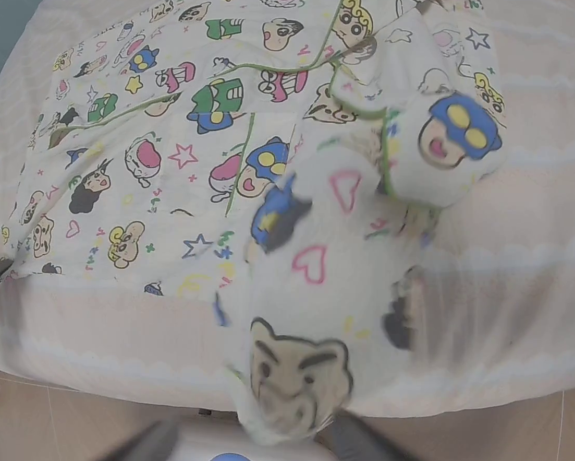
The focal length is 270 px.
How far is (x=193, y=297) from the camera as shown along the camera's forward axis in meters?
0.191

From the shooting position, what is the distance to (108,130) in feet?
0.830

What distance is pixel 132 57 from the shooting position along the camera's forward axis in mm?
297

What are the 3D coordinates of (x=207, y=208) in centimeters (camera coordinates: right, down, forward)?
(-5.9, -1.8, 19.9)

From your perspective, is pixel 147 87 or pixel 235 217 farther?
pixel 147 87

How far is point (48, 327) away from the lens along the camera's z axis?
214 millimetres

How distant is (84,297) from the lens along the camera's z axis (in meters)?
0.211

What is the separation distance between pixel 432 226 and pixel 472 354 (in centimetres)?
8.8

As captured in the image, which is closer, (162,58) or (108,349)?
(108,349)

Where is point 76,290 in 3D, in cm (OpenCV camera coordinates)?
(-20.9, 5.3, 21.5)

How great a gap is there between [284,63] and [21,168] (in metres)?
0.414

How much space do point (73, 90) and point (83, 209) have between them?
24.3 cm

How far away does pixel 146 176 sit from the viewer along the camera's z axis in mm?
216

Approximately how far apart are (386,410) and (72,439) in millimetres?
1107

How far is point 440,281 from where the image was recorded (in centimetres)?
16.5

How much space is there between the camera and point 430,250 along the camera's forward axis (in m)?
0.171

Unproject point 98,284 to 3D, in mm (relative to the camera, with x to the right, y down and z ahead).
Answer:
(-176, 46, 211)

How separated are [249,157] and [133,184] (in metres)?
0.108

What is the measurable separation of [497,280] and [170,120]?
29.1cm

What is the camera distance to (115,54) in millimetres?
319
